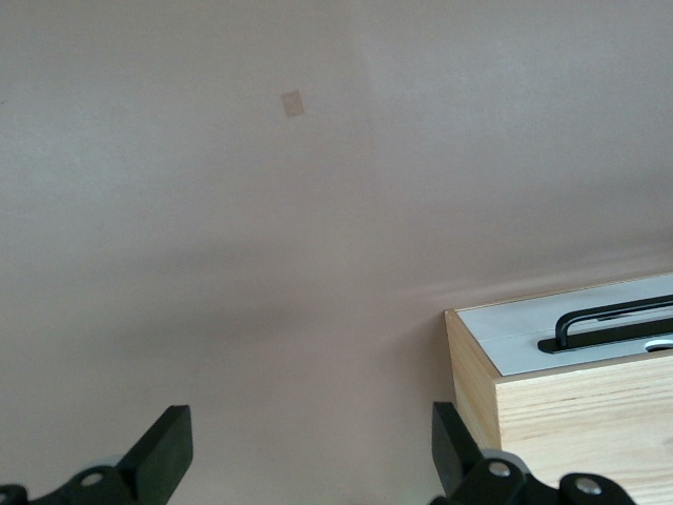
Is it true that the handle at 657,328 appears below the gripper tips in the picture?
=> no
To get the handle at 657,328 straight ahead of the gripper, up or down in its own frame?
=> down
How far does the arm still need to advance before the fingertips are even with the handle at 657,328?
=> approximately 24.0 cm
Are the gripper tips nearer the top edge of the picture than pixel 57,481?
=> yes
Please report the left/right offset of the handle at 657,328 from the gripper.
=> right 32.9 cm
